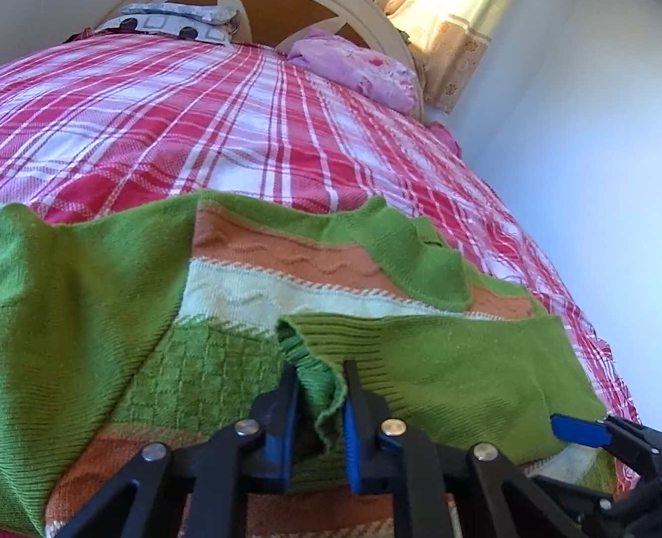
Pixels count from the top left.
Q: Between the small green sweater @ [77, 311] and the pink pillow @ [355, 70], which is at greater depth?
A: The pink pillow
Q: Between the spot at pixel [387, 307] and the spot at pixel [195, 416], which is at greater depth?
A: The spot at pixel [387, 307]
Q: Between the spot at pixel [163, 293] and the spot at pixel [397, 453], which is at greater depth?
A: The spot at pixel [163, 293]
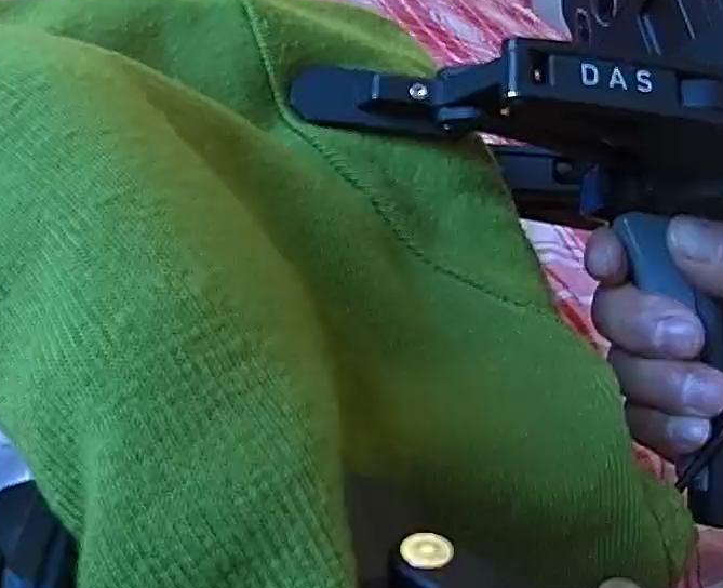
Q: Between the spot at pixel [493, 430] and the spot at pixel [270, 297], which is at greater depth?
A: The spot at pixel [493, 430]
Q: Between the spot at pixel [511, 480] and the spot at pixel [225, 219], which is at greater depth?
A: The spot at pixel [511, 480]
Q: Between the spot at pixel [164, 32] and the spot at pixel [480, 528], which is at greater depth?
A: The spot at pixel [164, 32]
